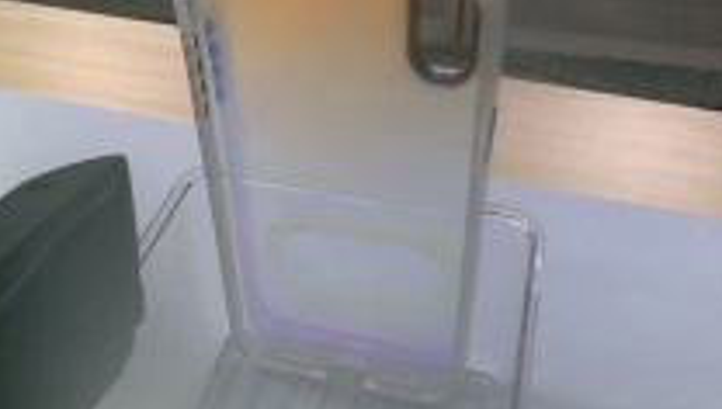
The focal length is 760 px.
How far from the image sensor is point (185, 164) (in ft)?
1.060

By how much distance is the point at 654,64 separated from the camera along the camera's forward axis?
5.086ft

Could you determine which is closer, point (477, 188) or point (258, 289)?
point (477, 188)

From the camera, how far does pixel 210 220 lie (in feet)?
0.986

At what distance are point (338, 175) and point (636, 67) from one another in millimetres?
1501

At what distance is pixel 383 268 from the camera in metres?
0.217

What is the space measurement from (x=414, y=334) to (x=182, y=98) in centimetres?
21.4

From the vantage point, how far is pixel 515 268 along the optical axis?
278mm

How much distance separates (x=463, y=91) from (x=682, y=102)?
4.741 ft

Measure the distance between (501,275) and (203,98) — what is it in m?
0.137

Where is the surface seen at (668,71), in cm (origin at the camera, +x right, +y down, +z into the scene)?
(65.3, -28.3, 153.7)

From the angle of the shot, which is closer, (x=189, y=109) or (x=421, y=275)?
(x=421, y=275)

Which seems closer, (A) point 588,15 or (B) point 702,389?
(B) point 702,389

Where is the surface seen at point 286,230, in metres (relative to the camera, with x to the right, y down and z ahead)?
(-0.020, 0.007, 0.216)

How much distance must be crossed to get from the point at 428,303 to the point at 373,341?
0.027 meters

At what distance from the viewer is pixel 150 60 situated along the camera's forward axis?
1.360 ft

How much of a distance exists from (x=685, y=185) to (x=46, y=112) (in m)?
0.294

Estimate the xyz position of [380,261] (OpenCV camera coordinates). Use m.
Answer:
(0.006, 0.016, 0.216)

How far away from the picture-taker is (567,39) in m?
1.614

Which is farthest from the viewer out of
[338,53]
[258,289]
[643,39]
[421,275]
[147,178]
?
[643,39]

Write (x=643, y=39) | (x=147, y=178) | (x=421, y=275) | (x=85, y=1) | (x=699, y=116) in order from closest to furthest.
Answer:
(x=421, y=275)
(x=147, y=178)
(x=699, y=116)
(x=643, y=39)
(x=85, y=1)

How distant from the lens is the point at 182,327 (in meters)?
0.265

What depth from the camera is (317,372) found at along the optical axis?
247 millimetres
